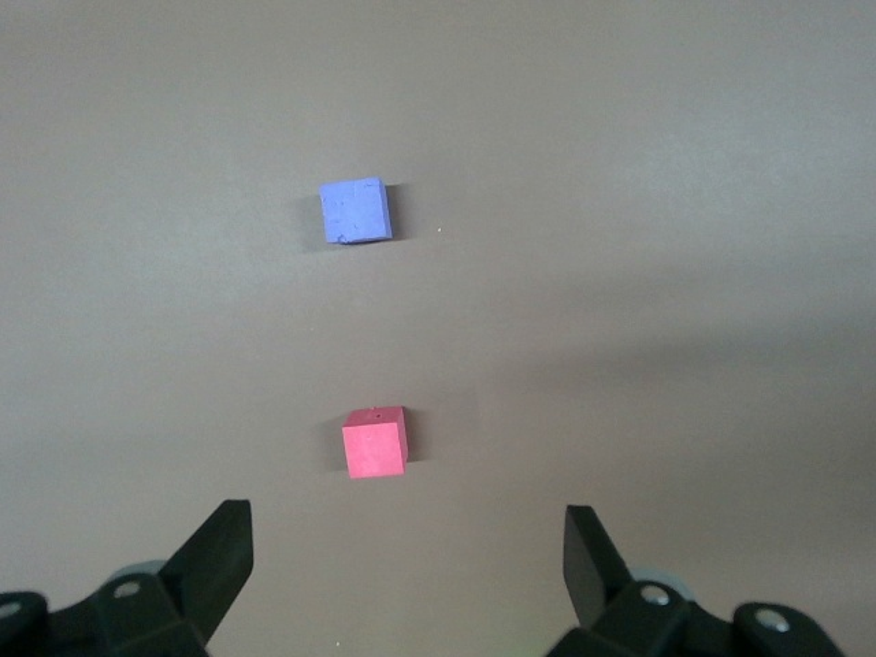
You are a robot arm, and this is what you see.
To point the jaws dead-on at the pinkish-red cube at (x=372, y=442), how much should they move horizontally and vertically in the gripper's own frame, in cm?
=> left by 6.4 cm / down by 8.9 cm
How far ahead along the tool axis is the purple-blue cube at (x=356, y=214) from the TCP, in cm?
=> around 38.0 cm
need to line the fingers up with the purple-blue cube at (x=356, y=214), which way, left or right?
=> left
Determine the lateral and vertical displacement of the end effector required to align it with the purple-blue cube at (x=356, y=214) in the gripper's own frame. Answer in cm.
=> left by 7.6 cm / up by 14.9 cm
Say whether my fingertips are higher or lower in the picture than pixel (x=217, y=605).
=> higher
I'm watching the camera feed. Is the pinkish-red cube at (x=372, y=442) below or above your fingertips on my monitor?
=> above
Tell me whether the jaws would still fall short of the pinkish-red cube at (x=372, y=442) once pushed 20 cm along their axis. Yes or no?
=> yes
